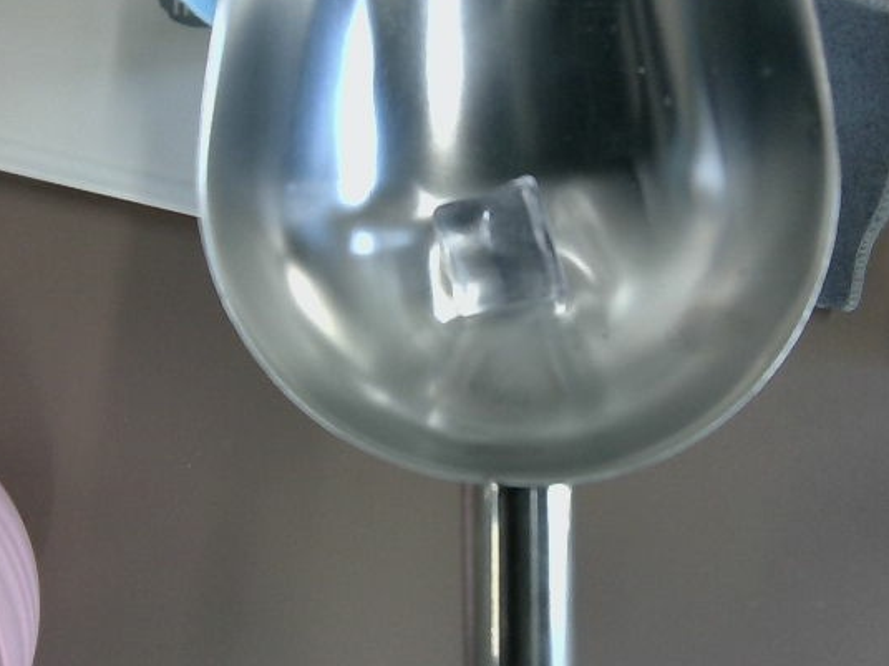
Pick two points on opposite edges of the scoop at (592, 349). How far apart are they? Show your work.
Physical size ~ 9.2 cm
Edge pixels: (251, 349), (788, 349)
Size in pixels = 788 - 251 = 537 px
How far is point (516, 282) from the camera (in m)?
0.151
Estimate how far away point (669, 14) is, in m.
0.145
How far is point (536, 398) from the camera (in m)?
0.138
